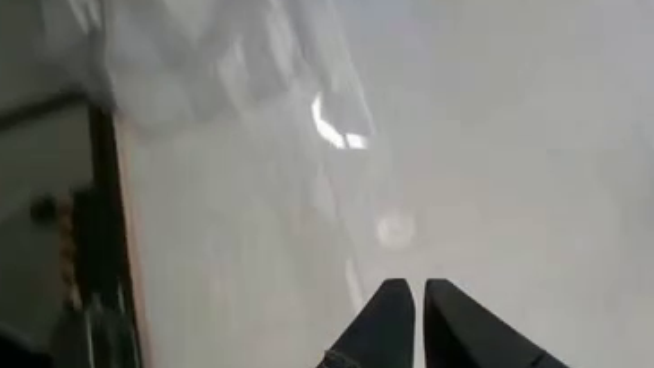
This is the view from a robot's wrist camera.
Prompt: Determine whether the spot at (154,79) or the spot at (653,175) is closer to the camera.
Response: the spot at (653,175)

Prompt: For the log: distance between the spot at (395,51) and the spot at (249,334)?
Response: approximately 232 mm

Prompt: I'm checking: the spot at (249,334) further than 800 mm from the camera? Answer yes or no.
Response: no

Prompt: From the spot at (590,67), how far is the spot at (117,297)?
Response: approximately 363 mm

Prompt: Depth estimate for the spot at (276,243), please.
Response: approximately 396 mm

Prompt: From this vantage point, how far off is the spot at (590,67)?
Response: approximately 395 mm

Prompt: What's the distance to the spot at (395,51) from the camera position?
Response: approximately 443 mm

